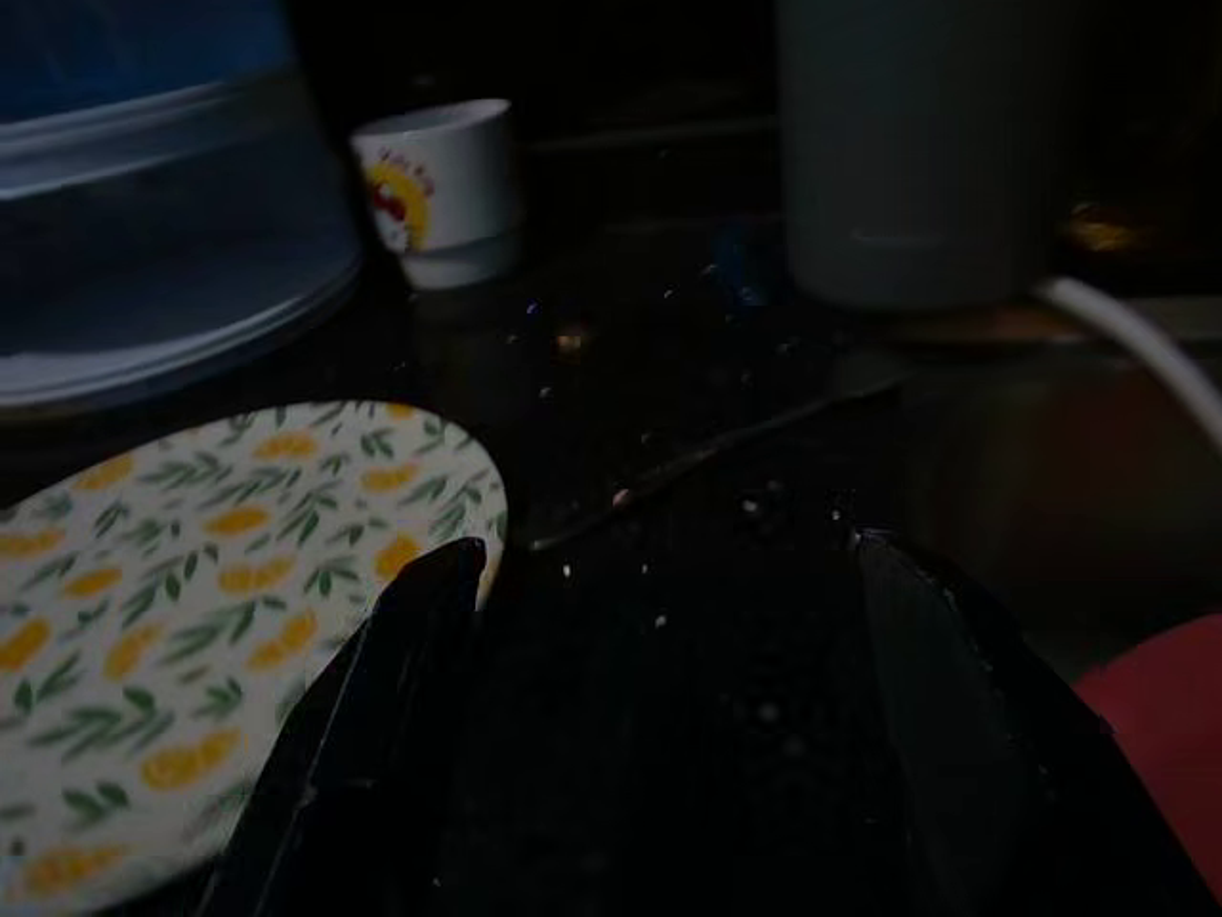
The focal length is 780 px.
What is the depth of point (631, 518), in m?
0.233
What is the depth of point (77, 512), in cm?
27.3
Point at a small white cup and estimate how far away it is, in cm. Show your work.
Location: (434, 163)
Endpoints: (371, 209), (515, 184)
Apparent size = √((515 - 371)² + (209 - 184)²) = 146 px
Physical size ≈ 7.7 cm
Distance from the camera = focal length · physical size / apparent size = 780 · 7.7 / 146 = 41.1 cm
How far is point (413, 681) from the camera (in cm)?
7.7
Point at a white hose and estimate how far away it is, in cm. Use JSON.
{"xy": [1089, 304], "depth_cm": 31.4}
